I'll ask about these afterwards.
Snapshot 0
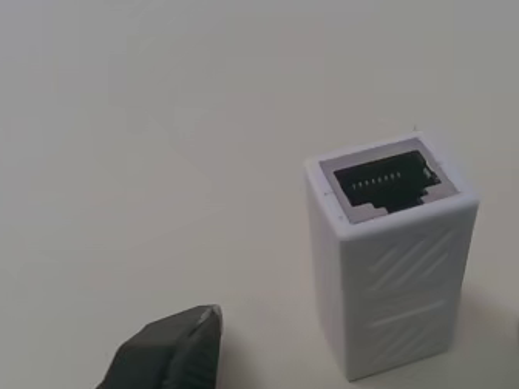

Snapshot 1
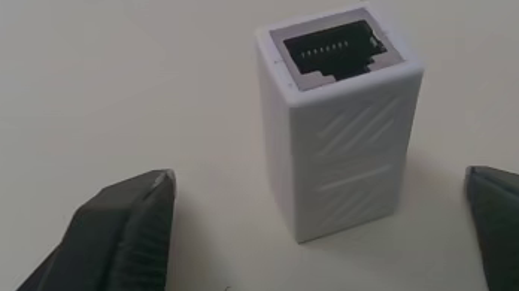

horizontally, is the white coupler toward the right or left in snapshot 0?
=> right
